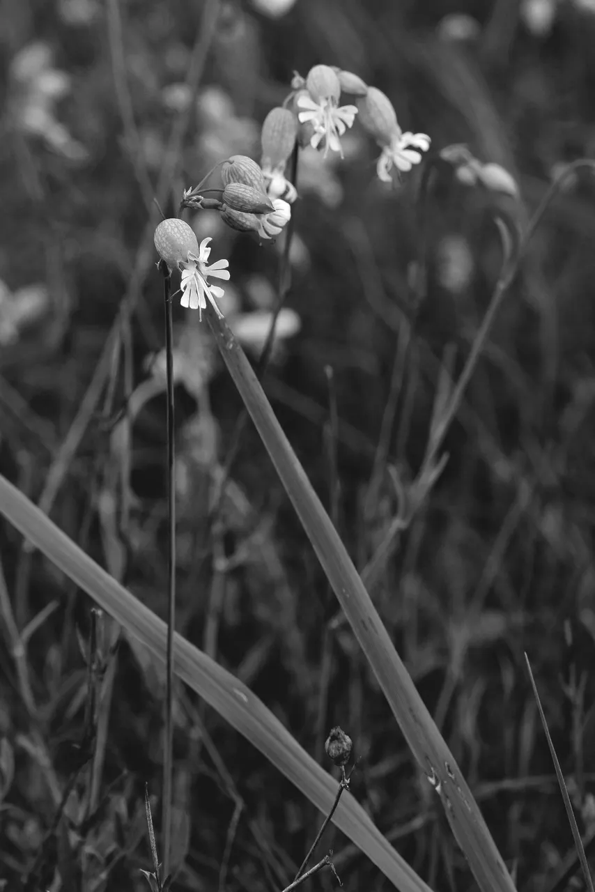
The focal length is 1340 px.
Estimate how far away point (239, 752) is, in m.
0.459
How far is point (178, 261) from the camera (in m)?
0.308
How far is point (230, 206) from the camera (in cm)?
31.9
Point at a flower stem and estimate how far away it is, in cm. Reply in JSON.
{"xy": [173, 573], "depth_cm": 32.9}
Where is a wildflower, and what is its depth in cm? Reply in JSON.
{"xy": [191, 264], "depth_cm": 31.1}
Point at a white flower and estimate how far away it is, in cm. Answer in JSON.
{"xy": [199, 280], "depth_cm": 31.1}
